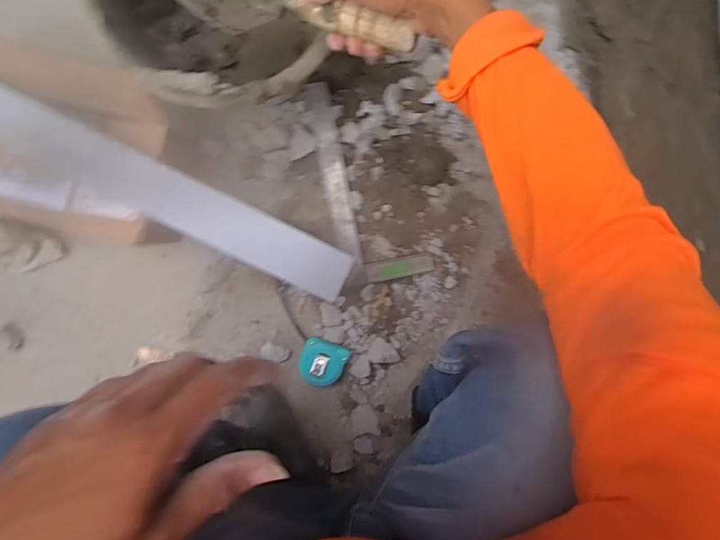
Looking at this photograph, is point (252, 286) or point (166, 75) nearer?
point (166, 75)

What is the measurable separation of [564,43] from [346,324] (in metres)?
0.569

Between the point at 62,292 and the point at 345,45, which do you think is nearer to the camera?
the point at 345,45

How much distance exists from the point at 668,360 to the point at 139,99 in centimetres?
55.5

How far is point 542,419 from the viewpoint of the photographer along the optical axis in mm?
274

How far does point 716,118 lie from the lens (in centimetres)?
61.6

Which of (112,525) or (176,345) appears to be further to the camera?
(176,345)

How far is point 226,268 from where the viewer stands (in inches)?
27.24

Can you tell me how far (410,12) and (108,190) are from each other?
1.388 ft

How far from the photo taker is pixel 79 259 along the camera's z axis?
27.03 inches

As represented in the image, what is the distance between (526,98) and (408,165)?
377 millimetres

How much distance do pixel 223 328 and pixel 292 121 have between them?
0.329 m

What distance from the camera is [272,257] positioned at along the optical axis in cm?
58.3

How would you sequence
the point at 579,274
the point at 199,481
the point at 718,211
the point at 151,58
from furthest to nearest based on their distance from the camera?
the point at 718,211 > the point at 151,58 > the point at 579,274 > the point at 199,481

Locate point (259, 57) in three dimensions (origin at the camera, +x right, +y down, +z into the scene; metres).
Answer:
(-0.138, -0.296, 0.622)

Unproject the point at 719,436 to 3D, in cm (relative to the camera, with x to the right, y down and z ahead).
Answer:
(14.9, 6.9, 17.6)

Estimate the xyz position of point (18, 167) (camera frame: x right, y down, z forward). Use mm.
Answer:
(-417, -128, 583)

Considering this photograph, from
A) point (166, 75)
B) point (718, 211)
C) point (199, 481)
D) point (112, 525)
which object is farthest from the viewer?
point (718, 211)

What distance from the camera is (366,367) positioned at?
0.681m

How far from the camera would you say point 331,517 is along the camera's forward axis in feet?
1.586

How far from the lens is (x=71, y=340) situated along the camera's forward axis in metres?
0.698

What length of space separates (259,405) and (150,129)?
1.298 feet

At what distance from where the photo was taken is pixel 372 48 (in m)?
0.423
